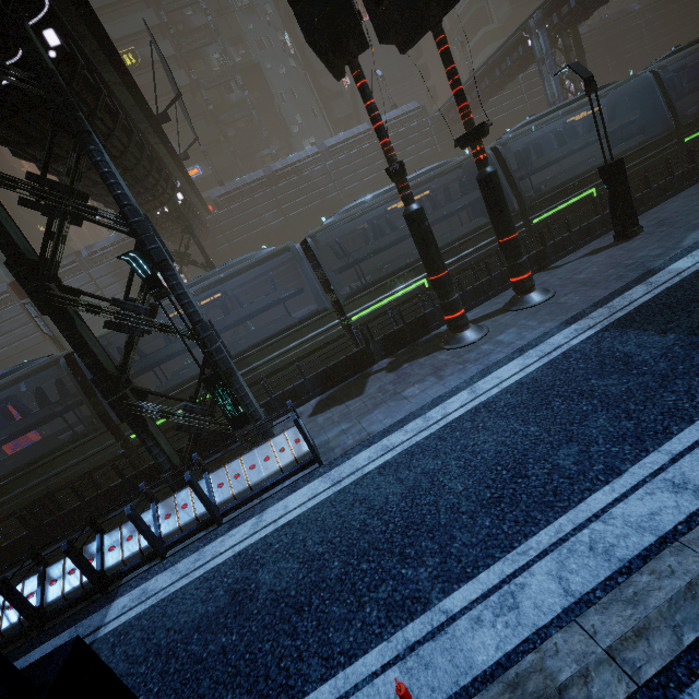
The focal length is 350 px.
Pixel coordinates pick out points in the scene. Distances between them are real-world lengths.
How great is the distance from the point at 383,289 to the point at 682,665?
1122 centimetres

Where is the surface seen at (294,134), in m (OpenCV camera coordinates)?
(-7.10, -27.61, 44.97)

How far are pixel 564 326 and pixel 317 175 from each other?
106ft

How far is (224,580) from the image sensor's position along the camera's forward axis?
5570 millimetres

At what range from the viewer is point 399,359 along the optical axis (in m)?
11.0

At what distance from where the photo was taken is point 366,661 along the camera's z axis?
11.7 feet

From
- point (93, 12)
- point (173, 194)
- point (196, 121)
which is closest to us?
point (93, 12)

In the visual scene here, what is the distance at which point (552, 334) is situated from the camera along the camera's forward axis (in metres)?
7.99

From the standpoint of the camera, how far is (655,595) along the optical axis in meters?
2.99

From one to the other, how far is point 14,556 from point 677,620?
14411 millimetres

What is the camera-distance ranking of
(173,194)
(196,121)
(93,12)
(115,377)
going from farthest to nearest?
(196,121) > (173,194) > (93,12) > (115,377)

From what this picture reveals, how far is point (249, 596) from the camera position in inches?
198

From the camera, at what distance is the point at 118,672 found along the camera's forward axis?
487 centimetres

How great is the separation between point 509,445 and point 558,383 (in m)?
1.74

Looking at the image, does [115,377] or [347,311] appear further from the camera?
[347,311]

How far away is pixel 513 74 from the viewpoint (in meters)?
28.6

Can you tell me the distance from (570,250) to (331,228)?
1177cm

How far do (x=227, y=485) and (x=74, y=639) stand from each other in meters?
5.76

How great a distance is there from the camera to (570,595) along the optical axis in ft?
10.9

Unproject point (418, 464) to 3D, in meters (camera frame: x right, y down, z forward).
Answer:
(1.19, 1.97, 5.98)

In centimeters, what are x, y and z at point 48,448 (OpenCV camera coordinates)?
(-951, 312, 1105)

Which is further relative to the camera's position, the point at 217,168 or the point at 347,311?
the point at 217,168

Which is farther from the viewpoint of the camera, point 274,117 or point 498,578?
point 274,117
